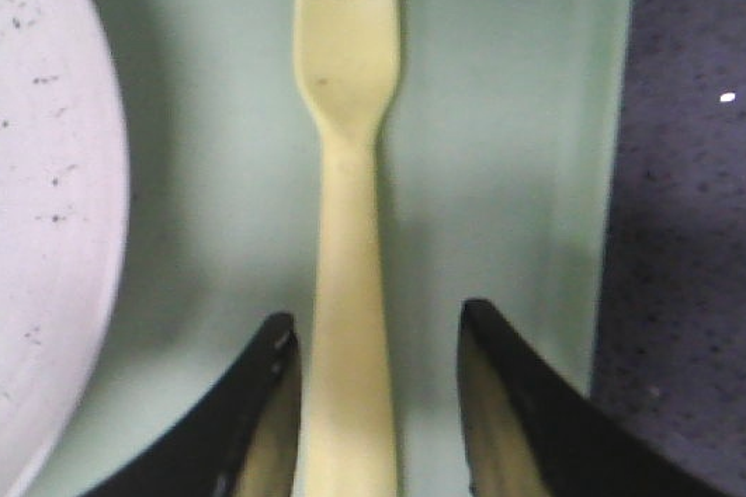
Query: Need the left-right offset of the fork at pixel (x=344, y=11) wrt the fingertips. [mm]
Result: Left by 10 millimetres.
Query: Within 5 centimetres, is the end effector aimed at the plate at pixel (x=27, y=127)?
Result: Nope.
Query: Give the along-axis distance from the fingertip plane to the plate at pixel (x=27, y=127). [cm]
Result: About 5.3 centimetres.
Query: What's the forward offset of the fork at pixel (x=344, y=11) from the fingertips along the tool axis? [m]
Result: About 0.068 metres.
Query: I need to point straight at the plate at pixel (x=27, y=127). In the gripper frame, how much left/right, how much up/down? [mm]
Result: Left by 82 millimetres / up by 25 millimetres.
